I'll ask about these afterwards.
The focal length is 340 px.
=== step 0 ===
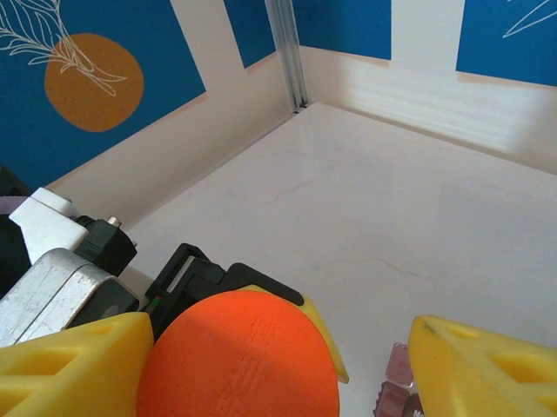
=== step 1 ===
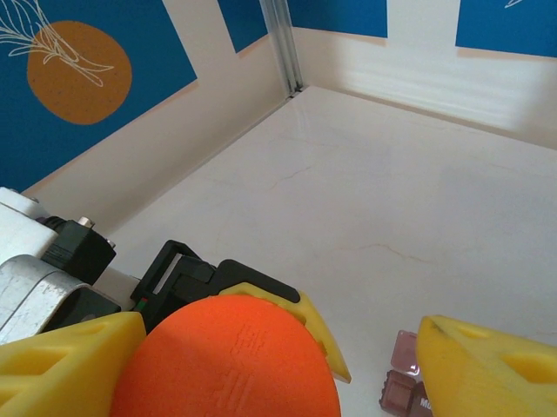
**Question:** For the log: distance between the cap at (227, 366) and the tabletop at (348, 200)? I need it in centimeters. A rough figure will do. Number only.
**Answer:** 50

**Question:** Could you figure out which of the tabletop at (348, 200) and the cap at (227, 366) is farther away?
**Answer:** tabletop

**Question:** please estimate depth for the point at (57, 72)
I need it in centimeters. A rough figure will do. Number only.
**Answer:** 54

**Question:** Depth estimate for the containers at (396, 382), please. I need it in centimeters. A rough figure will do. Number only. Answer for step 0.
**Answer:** 35

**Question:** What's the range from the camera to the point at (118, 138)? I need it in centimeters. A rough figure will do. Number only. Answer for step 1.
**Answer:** 65

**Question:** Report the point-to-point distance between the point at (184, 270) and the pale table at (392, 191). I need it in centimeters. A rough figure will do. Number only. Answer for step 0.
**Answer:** 47

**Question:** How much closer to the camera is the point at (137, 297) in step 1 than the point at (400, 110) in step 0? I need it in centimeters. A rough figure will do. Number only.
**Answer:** 54

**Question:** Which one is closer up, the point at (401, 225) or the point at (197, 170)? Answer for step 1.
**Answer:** point at (401, 225)

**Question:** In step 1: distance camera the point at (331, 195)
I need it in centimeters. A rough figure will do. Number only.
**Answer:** 57

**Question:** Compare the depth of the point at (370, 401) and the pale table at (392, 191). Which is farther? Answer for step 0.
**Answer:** pale table at (392, 191)

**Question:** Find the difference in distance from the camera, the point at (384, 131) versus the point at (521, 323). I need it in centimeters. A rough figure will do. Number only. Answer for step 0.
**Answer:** 32

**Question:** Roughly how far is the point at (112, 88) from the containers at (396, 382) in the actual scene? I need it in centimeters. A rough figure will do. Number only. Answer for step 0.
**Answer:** 63

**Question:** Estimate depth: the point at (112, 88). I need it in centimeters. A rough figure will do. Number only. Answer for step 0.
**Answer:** 61

